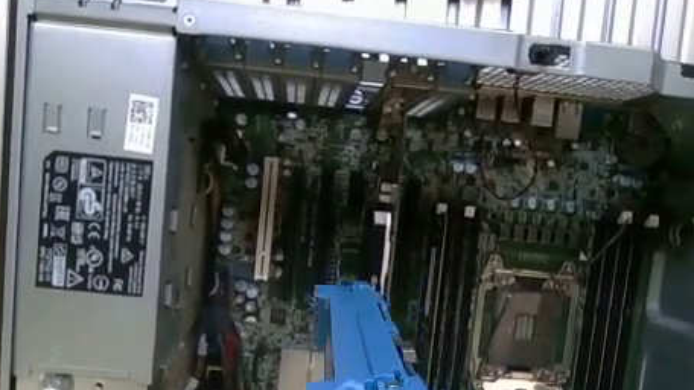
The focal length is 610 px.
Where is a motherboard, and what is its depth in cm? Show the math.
Location: (492, 217)
Opposite edges: (219, 274), (636, 287)
Span in the image = sqrt((636 - 219)^2 + (287 - 274)^2) = 417 px
Physical span ≈ 31.2 cm
Depth = focal length * physical span / span in the image = 610 * 31.2 / 417 = 45.6 cm
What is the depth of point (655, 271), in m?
0.451
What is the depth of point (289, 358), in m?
0.441
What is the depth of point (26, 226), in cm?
28.3
